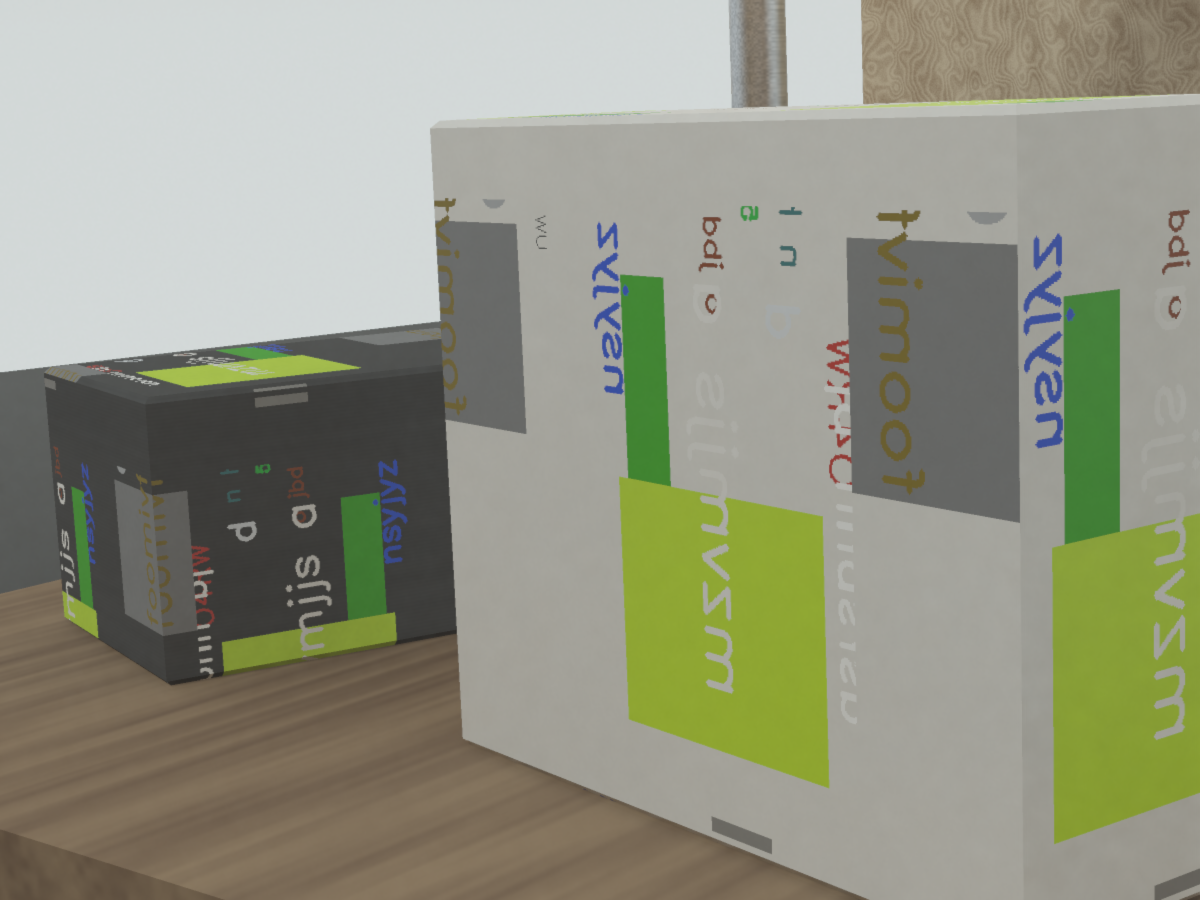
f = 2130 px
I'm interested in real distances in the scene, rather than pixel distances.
Measured point to point, the spot at pixel (977, 581) and the spot at pixel (1132, 643) are 16 millimeters apart.
The vector from the spot at pixel (1098, 363) to the spot at pixel (1027, 121) has a length of 21 millimeters.
From the viewpoint of this photo, the spot at pixel (199, 537) is 272 millimeters away.
The spot at pixel (1132, 643) lies at roughly 179 millimeters from the camera.
Judging by eye, the spot at pixel (408, 878) is 202 millimeters from the camera.
In this image, the depth of the spot at pixel (560, 478) is roughly 220 millimeters.
Measured from the camera, the spot at pixel (1027, 121) is 165 millimeters away.
The segment joining the spot at pixel (560, 478) and the spot at pixel (199, 537) has a length of 71 millimeters.
